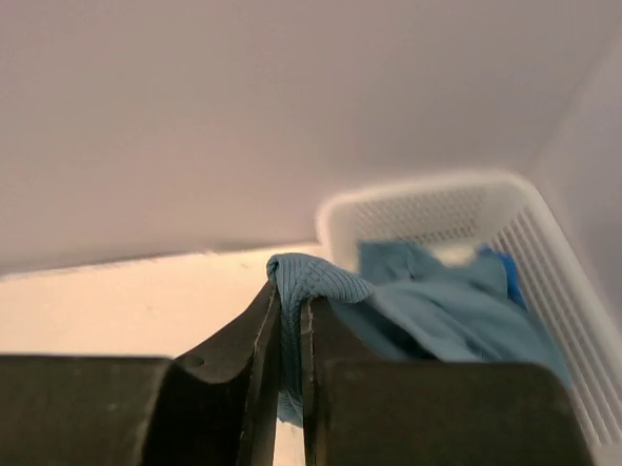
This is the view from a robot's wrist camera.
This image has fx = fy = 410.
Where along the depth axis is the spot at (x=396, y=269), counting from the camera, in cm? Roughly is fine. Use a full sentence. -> Looking through the camera, the spot at (x=396, y=269) is about 50 cm away.
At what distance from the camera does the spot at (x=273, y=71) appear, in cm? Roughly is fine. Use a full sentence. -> From where the picture was taken, the spot at (x=273, y=71) is about 36 cm away.
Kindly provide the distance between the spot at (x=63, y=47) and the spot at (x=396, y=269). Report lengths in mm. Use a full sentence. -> Going straight from the spot at (x=63, y=47) to the spot at (x=396, y=269) covers 396 mm.
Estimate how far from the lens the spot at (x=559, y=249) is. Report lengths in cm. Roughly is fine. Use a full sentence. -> The spot at (x=559, y=249) is at a depth of 46 cm.
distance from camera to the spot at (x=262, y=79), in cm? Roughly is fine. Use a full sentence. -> Relative to the camera, the spot at (x=262, y=79) sits at a depth of 36 cm.
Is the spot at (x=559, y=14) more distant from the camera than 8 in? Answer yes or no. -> Yes.
